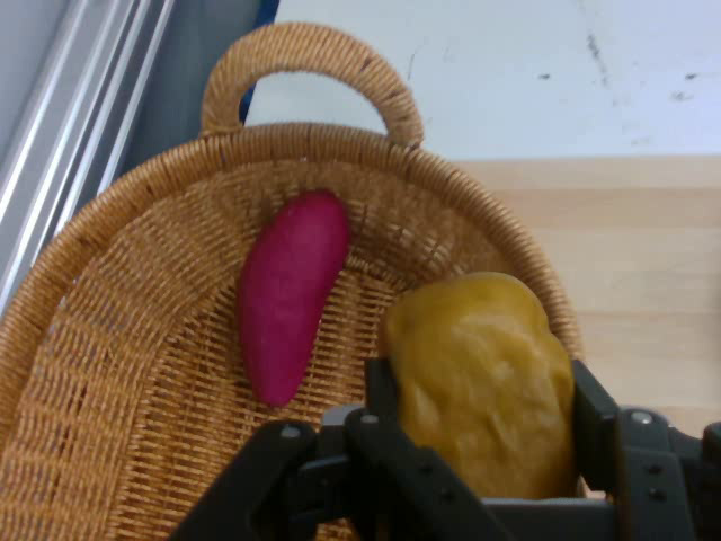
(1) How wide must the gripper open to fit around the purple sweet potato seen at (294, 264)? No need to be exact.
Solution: about 44 mm
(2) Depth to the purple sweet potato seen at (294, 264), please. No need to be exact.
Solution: about 330 mm
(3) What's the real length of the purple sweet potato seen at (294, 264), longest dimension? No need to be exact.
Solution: about 102 mm
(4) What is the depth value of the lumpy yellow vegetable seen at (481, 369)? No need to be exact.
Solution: about 157 mm
